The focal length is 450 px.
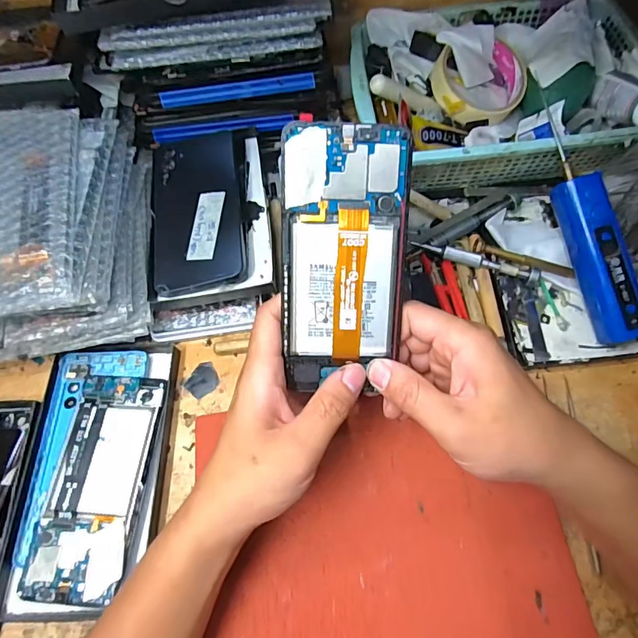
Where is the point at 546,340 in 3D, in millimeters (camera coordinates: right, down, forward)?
(189, 17, 366)

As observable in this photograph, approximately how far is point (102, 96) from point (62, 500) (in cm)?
34.7

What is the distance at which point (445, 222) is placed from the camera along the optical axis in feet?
1.32

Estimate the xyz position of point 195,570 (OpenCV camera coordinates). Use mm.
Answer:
(-68, 138, 257)

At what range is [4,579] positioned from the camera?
0.33 meters

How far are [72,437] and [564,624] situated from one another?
36.5 cm

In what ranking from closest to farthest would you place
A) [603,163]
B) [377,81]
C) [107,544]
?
[107,544]
[377,81]
[603,163]

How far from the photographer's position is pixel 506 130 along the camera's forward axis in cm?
41.7

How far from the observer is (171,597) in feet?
0.83

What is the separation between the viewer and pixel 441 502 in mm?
323

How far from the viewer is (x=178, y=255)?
37.8 cm

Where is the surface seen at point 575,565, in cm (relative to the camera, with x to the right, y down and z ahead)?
(17.3, 16.5, 30.3)

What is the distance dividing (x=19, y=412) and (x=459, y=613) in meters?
0.37

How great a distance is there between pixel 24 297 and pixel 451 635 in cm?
34.8

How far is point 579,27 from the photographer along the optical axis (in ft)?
1.32

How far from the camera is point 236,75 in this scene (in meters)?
0.39

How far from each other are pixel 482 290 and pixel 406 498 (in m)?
0.18

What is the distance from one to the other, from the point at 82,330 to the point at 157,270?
0.238 ft

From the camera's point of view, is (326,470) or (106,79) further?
(106,79)

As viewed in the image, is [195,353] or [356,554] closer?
[356,554]

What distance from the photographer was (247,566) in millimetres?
319

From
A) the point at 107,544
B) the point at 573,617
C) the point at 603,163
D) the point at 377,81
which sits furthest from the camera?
the point at 603,163

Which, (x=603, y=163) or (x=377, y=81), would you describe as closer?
(x=377, y=81)
